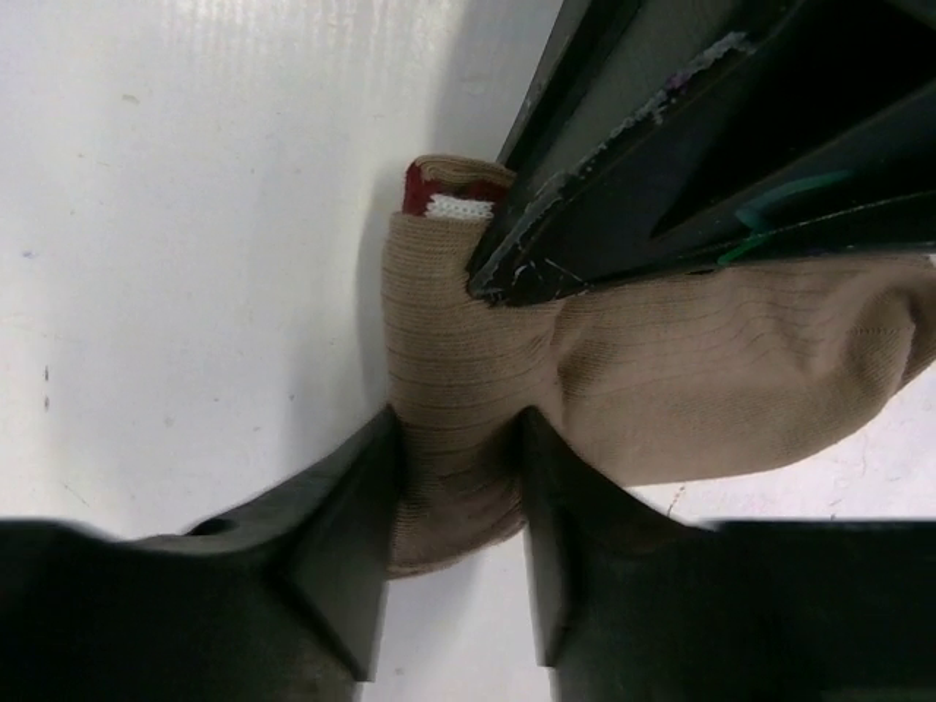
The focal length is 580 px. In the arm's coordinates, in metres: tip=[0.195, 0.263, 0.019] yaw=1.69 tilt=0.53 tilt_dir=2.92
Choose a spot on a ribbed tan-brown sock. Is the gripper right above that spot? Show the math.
Ribbed tan-brown sock: at (733, 372)
Spot straight below the gripper: (459, 419)
Offset right in the picture: about 0.077 m
Offset up in the picture: about 0.008 m
Picture right, in the arm's axes = (cos(yaw), sin(yaw)) = (cos(1.69), sin(1.69)) = (-0.119, 0.993)
Picture up, in the arm's axes = (-sin(yaw), cos(yaw)) = (-0.993, -0.119)
Move = offset right * picture right + offset up * picture up = 0.077 * (-0.119, 0.993) + 0.008 * (-0.993, -0.119) = (-0.017, 0.076) m
Goal = tip + move = (0.195, 0.263) + (-0.017, 0.076) = (0.178, 0.339) m
Length of the move = sqrt((-0.017)^2 + 0.076^2) = 0.078 m
Lined up (within 0.02 m)? 0.078 >= 0.02, so no
